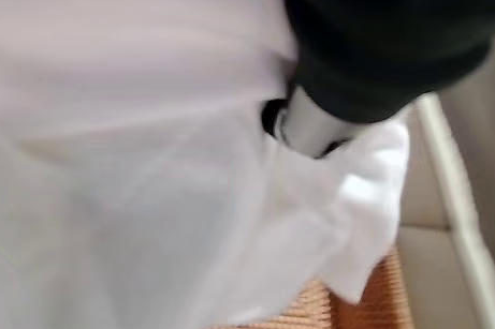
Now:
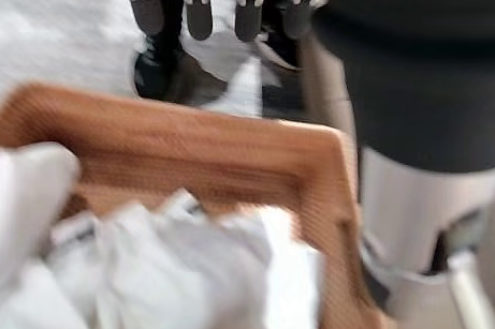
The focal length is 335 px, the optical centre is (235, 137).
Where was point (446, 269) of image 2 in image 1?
moved
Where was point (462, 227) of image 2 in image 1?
moved
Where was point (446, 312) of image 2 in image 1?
[455, 279]
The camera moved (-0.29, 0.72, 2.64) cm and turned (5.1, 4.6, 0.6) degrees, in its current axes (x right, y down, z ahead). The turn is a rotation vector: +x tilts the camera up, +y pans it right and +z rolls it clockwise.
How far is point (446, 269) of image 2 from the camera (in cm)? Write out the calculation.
In image 1: it moved, so can't triangulate
Estimated depth ≈ 13.2 cm
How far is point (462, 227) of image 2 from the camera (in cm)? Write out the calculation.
In image 1: it moved, so can't triangulate
Estimated depth ≈ 11.5 cm
